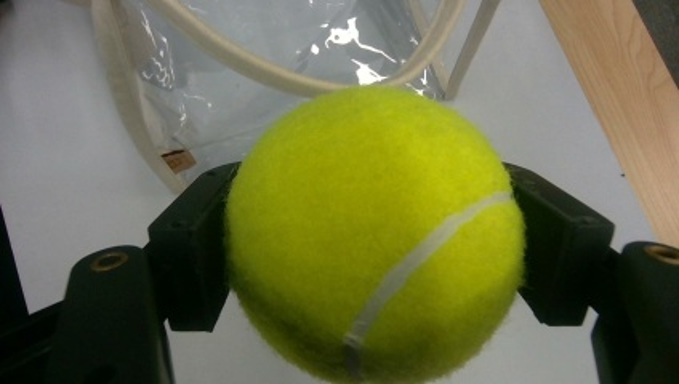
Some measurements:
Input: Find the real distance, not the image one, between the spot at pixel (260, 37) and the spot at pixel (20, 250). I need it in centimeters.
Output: About 26.7 cm apart.
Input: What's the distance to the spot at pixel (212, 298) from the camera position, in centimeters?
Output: It's about 7.9 cm away.
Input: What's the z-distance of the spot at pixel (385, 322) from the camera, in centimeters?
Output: It's roughly 6.3 cm from the lens.
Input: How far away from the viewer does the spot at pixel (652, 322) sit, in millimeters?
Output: Roughly 55 mm from the viewpoint.
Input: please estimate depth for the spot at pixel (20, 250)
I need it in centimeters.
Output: The depth is 28.1 cm.
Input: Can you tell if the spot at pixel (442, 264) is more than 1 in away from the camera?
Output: yes
